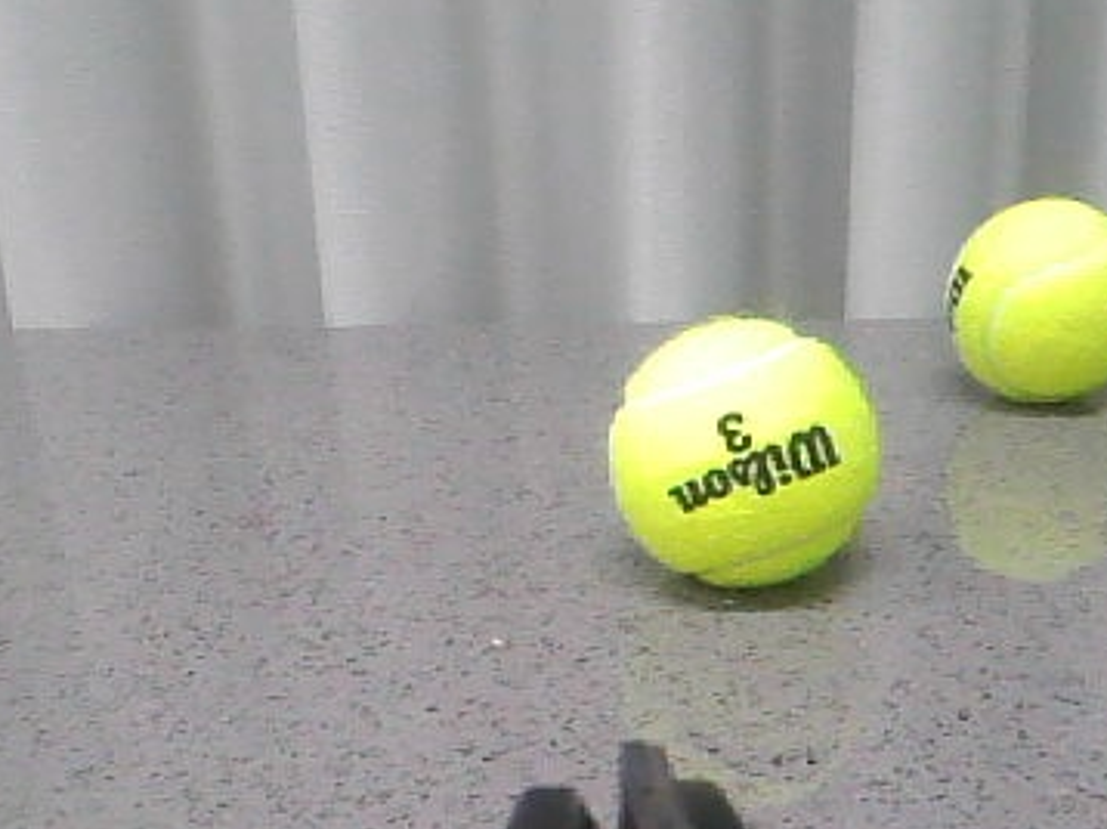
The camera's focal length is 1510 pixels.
[request] How wide must the gripper open to fit around the ball at (743, 437)?
Options: 2.1 cm | 1.2 cm | 3.8 cm | 6.9 cm
[reply] 6.9 cm
[request] The ball at (743, 437) is how far from the camera?
Options: 4.5 cm | 37.4 cm | 9.1 cm | 18.5 cm
[reply] 37.4 cm
